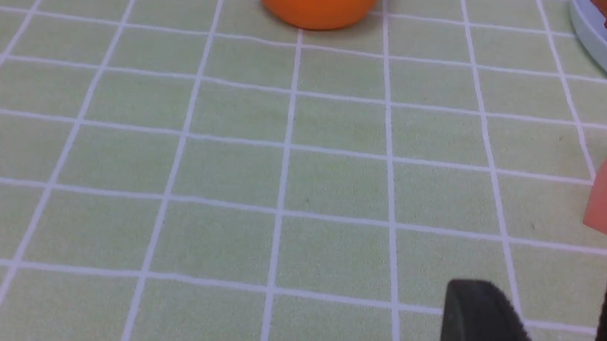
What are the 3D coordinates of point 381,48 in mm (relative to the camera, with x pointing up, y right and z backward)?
(67, 43, -370)

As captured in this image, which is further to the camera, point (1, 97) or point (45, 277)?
point (1, 97)

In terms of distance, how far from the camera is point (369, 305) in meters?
0.26

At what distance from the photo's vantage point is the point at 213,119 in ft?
1.05

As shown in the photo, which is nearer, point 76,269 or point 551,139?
point 76,269

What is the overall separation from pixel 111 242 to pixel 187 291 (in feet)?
0.12

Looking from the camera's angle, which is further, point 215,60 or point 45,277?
point 215,60

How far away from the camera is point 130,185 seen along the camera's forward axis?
286mm

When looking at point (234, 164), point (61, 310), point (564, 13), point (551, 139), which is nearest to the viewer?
point (61, 310)

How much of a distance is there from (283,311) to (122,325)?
58 millimetres

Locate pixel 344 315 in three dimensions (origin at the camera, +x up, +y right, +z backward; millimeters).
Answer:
(-55, 15, -255)

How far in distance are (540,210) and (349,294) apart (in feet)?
0.33

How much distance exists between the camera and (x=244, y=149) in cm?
30.8

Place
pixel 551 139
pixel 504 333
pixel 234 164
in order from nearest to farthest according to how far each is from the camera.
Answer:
pixel 504 333
pixel 234 164
pixel 551 139

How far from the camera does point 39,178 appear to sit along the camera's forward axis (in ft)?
0.93

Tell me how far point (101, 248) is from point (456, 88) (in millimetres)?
197

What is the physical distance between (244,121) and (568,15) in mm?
221

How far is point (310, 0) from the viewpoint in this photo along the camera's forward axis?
352 millimetres

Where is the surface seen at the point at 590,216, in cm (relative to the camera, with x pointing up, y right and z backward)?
(-2.0, 12.4, -29.6)

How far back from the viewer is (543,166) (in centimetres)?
32.1

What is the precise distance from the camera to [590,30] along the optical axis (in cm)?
37.4

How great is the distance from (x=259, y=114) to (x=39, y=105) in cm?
10.3

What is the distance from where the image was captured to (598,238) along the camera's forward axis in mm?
294
